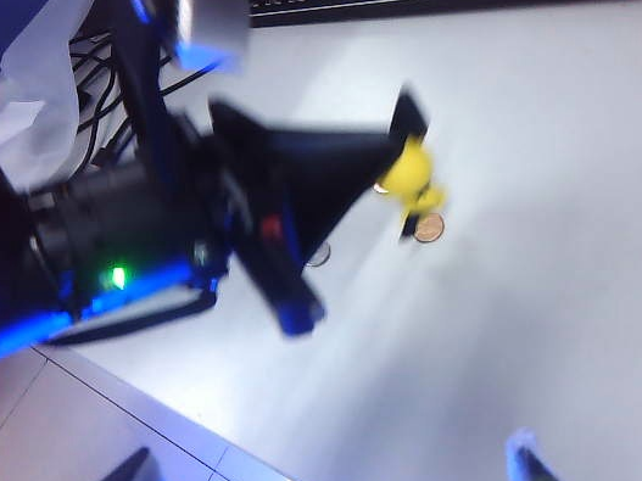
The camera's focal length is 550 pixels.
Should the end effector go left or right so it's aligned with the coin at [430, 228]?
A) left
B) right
B)
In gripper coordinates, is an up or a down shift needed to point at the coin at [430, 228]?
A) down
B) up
A)
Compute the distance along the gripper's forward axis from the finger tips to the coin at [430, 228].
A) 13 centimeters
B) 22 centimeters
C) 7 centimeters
B)
